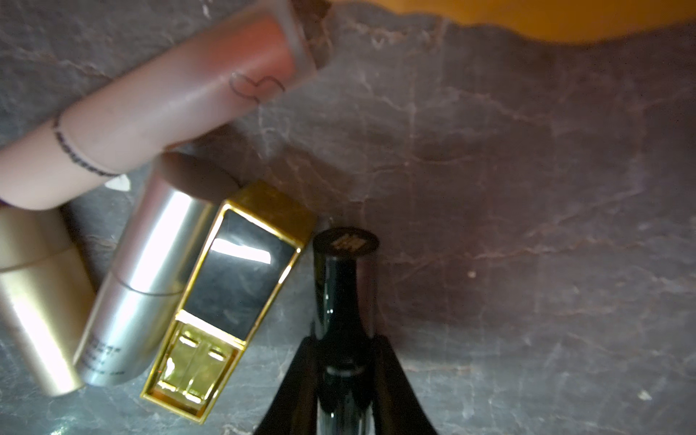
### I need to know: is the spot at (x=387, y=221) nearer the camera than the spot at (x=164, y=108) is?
no

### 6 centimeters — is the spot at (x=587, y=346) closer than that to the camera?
no

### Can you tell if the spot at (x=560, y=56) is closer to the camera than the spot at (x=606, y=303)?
yes

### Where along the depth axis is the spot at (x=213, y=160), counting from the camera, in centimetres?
roughly 7.9 centimeters

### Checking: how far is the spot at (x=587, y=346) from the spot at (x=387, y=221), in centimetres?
roughly 9.4 centimeters

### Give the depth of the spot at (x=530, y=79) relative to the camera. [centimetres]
roughly 6.9 centimeters

